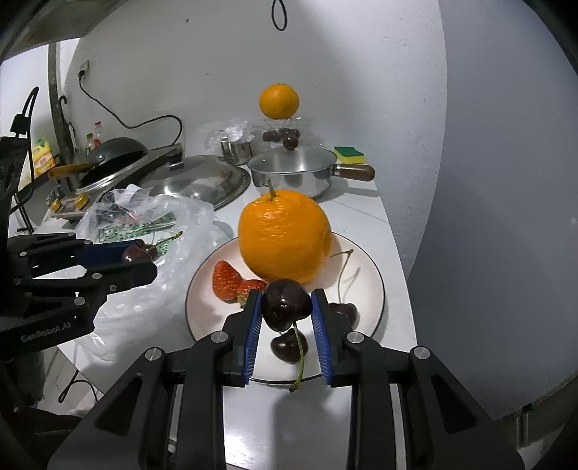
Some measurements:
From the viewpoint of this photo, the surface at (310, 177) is 35.1 cm away.
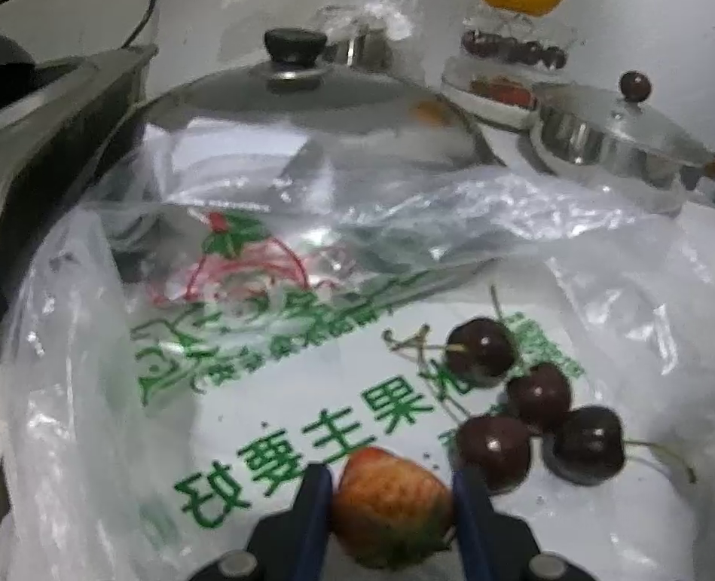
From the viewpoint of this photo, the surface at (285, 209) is 17.9 cm away.
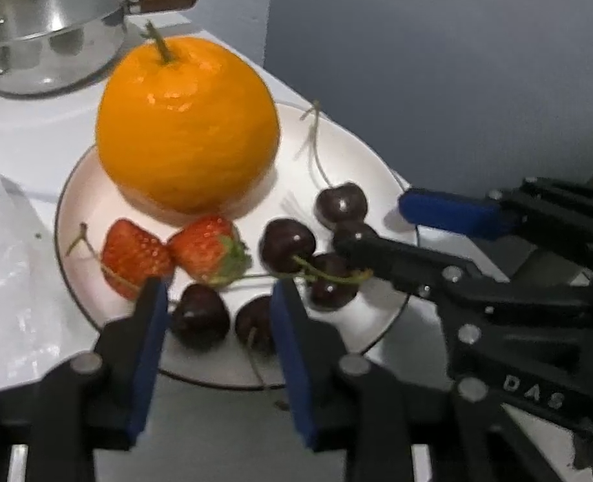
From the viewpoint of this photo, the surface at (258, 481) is 15.0 cm away.
